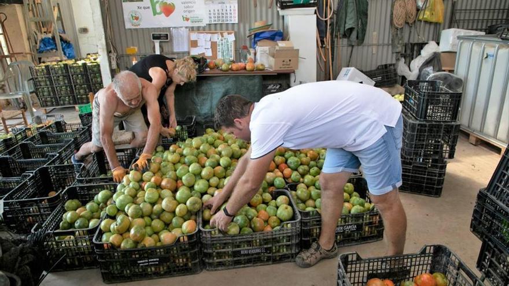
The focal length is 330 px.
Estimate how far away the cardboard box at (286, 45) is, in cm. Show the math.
Edges: (276, 46), (294, 46)
Physical size ≈ 30.3 cm
Apparent size = 294 - 276 = 18 px
Depth = focal length * physical size / apparent size = 330 * 30.3 / 18 = 555.5 cm
